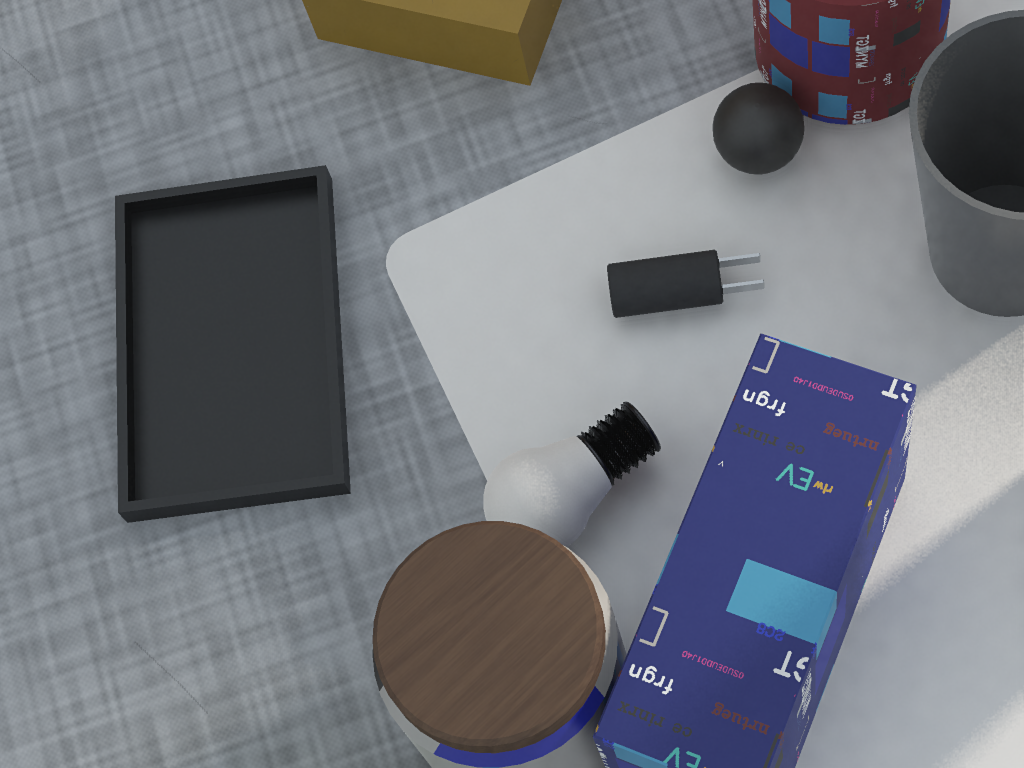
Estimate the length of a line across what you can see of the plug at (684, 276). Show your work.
Physical span ≈ 2.3 cm
Endpoints: (682, 254), (689, 307)
Span in the image = √((689 − 682)² + (307 − 254)²) = 53 px
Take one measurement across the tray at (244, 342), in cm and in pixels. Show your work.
Physical span ≈ 10.0 cm
Endpoints: (116, 350), (341, 337)
Span in the image = √((341 − 116)² + (350 − 337)²) = 225 px
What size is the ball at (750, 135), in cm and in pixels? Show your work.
Physical span ≈ 3.9 cm
Endpoints: (726, 160), (790, 96)
Span in the image = √((790 − 726)² + (160 − 96)²) = 91 px
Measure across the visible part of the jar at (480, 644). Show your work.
Physical span ≈ 9.0 cm
Endpoints: (373, 644), (623, 644)
Span in the image = 623 − 373 = 250 px
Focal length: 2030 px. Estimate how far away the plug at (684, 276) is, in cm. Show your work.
Distance = focal length × physical span / span in the image = 2030 × 2.3 / 53 = 88.1 cm
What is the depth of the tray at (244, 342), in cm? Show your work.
Distance = focal length × physical span / span in the image = 2030 × 10.0 / 225 = 90.2 cm
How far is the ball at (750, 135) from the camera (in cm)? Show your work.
Distance = focal length × physical span / span in the image = 2030 × 3.9 / 91 = 87.0 cm
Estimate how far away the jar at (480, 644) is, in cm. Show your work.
Distance = focal length × physical span / span in the image = 2030 × 9.0 / 250 = 73.1 cm
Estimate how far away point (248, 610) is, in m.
0.851
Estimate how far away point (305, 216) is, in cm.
91.8
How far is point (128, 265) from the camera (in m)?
0.914
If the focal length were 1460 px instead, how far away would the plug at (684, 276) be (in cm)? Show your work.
Distance = focal length × physical span / span in the image = 1460 × 2.3 / 53 = 63.4 cm
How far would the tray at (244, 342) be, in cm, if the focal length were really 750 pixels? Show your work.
Distance = focal length × physical span / span in the image = 750 × 10.0 / 225 = 33.3 cm
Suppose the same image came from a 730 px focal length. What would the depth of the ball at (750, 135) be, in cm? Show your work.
Distance = focal length × physical span / span in the image = 730 × 3.9 / 91 = 31.3 cm
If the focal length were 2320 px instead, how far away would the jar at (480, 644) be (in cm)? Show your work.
Distance = focal length × physical span / span in the image = 2320 × 9.0 / 250 = 83.5 cm
